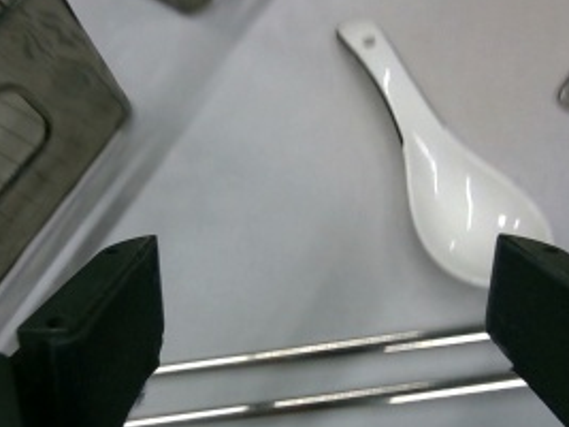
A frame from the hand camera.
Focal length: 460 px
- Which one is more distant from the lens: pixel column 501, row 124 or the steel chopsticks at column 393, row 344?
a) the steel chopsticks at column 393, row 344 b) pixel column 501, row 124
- b
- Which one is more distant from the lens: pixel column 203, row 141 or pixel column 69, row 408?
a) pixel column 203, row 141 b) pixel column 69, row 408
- a
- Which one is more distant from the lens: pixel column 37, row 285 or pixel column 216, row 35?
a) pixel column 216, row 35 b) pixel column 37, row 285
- a
